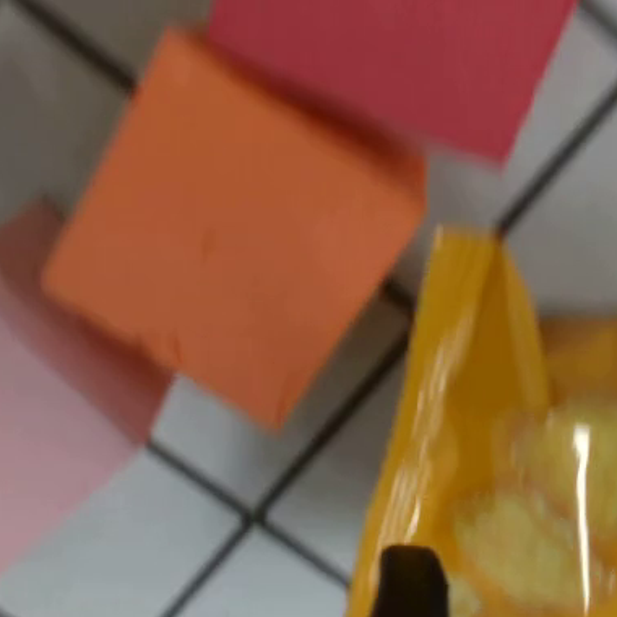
For the orange block at (237, 226), the width is 3.8 centimeters.
The distance from the camera to the orange block at (237, 226) comes out to 12.8 centimeters.
